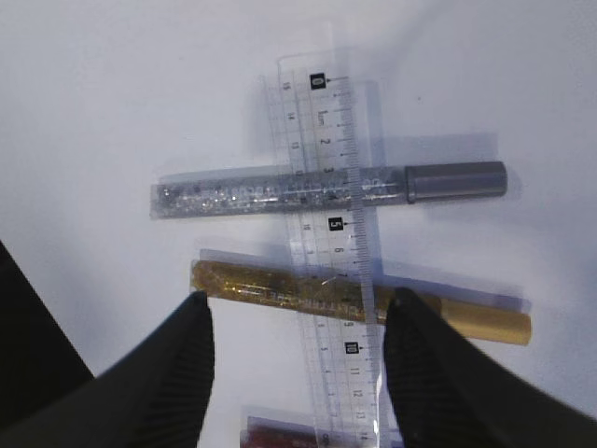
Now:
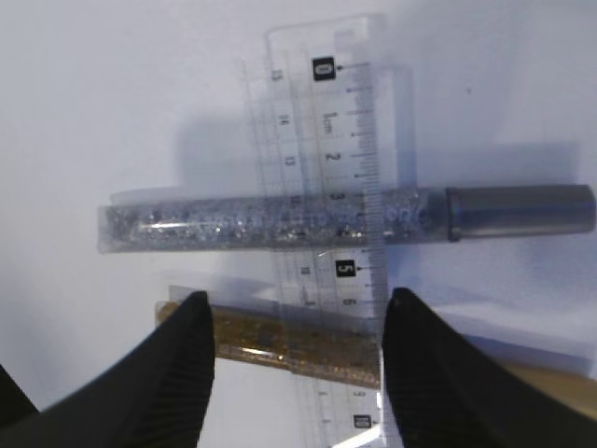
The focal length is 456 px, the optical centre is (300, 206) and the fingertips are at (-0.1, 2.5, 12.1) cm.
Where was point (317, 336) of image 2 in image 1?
[315, 279]
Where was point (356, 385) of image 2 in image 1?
[346, 317]
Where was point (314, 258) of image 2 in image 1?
[313, 217]
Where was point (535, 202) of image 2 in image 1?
[466, 171]
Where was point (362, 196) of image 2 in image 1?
[346, 169]
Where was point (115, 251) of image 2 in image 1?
[164, 217]
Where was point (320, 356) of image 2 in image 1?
[318, 295]
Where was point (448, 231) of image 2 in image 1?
[406, 196]
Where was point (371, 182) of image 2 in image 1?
[352, 159]
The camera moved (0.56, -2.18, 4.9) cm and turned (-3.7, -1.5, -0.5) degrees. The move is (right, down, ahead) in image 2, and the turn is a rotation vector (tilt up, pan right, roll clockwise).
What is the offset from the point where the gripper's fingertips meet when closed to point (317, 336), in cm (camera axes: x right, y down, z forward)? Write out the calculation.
Same point in image 1: (315, 279)
Lens distortion: small
Corrected for the turn = (315, 279) rotated by (3.7, 1.5, 0.5) degrees = (326, 249)
Shift in y = 249 - 336 = -87 px
Pixels from centre = 249 - 206 = 43 px
Depth = (focal length * move down - pixels from centre * move ahead) / shift = (456 * (-2.18) - 43 * 4.9) / (-87) = (-994.08 - 210.7) / (-87) = -1204.78 / (-87) = 13.8 cm
Right of the camera = (x - centre x) * depth / focal length = (317 - 300) * 13.8 / 456 = 0.5 cm
Down from the camera = (y - centre y) * depth / focal length = (336 - 206) * 13.8 / 456 = 3.9 cm
From the fingertips = (right, down, depth) - fingertips = (0.5, 3.9, 13.8) - (-0.1, 2.5, 12.1) = (0.6, 1.4, 1.7) cm
Is that point where the fingertips would close? no
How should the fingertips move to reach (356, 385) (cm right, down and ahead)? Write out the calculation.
Same point in image 1: (346, 317)
Lens distortion: small
Corrected for the turn = (346, 317) rotated by (3.7, 1.5, 0.5) degrees = (357, 287)
Shift in y = 287 - 385 = -98 px
Pixels from centre = 287 - 206 = 81 px
Depth = (focal length * move down - pixels from centre * move ahead) / shift = (456 * (-2.18) - 81 * 4.9) / (-98) = (-994.08 - 396.9) / (-98) = -1390.98 / (-98) = 14.2 cm
Right of the camera = (x - centre x) * depth / focal length = (356 - 300) * 14.2 / 456 = 1.7 cm
Down from the camera = (y - centre y) * depth / focal length = (385 - 206) * 14.2 / 456 = 5.6 cm
From the fingertips = (right, down, depth) - fingertips = (1.7, 5.6, 14.2) - (-0.1, 2.5, 12.1) = (1.8, 3.1, 2.1) cm
Is that point where the fingertips would close? no
